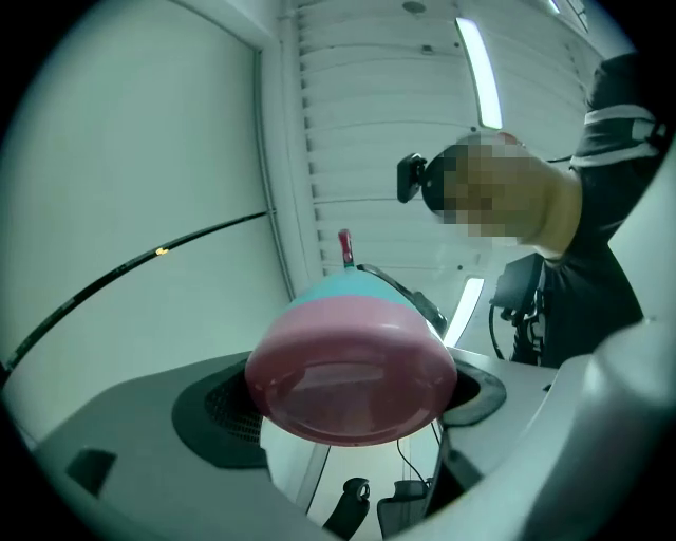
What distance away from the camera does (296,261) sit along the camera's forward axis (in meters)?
1.664

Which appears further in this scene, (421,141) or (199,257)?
(421,141)

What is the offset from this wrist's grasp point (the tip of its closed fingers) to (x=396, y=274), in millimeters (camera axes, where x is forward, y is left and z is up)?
(1724, -603, 24)

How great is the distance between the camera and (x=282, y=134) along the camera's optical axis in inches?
45.35

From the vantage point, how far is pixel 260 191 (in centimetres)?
126.5

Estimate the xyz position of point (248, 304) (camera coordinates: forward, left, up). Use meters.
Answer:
(1.193, 0.790, -0.273)

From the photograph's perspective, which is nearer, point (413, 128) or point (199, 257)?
point (199, 257)

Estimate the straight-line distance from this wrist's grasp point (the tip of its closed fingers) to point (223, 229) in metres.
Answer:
1.230

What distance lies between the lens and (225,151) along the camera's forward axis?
0.834 metres

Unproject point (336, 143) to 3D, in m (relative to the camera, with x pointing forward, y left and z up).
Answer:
(1.334, 0.082, 1.273)

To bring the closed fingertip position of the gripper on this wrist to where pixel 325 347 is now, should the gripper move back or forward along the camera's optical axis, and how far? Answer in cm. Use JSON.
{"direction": "back", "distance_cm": 5.3}

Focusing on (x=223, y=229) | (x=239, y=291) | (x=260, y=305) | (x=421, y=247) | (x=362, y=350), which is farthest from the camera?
(x=421, y=247)

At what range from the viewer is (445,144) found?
1.114m

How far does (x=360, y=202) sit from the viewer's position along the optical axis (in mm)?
1563

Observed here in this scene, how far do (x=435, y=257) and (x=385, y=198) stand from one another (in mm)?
846

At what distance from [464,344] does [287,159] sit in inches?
130.71

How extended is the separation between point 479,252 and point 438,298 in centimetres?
73.4

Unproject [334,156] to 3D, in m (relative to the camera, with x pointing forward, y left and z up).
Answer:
(1.404, 0.104, 1.153)

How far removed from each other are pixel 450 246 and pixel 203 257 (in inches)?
84.62

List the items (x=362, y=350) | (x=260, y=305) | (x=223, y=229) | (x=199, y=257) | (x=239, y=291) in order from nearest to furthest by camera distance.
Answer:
(x=362, y=350) → (x=199, y=257) → (x=223, y=229) → (x=239, y=291) → (x=260, y=305)

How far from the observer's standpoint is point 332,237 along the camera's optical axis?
5.934 ft

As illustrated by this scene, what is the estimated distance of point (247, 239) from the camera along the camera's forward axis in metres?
1.173

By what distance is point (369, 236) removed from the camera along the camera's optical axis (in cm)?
170.8

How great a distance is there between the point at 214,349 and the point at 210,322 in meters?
0.189

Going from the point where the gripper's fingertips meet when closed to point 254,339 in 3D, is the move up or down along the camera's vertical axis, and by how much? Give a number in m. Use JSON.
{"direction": "down", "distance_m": 0.538}

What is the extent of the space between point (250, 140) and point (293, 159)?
42.3 cm

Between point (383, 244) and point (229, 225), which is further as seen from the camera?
point (383, 244)
